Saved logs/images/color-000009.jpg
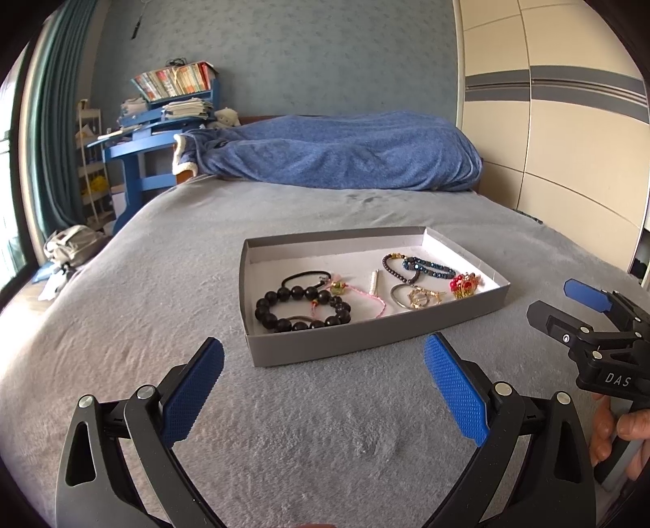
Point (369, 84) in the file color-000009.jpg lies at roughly 1.454 m from the camera.
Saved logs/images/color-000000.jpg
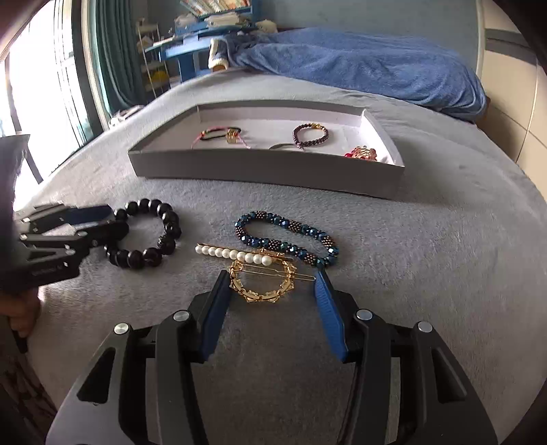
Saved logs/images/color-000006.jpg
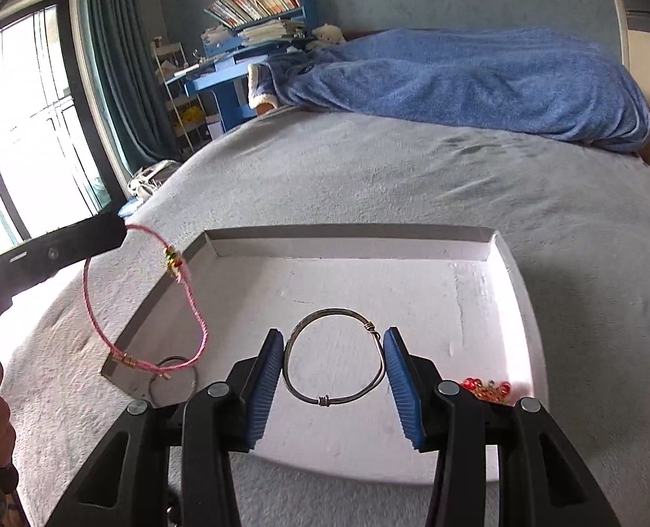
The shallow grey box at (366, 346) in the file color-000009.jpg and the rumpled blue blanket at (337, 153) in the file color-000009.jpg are 0.923 m apart.
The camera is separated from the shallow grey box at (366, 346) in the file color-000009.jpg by 0.200 m.
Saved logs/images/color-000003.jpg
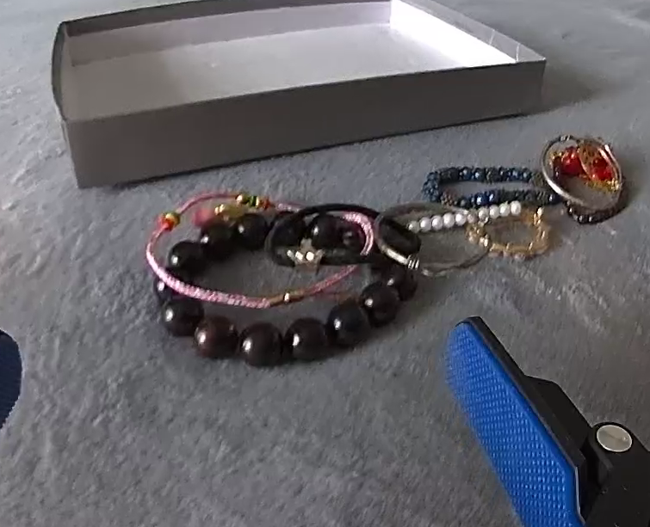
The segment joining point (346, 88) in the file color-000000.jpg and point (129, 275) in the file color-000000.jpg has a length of 0.968 m.
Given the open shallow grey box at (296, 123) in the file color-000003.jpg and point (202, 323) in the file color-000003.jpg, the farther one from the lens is the open shallow grey box at (296, 123) in the file color-000003.jpg.
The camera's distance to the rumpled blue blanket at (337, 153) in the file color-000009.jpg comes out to 0.949 m.
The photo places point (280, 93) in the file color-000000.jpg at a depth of 0.485 m.
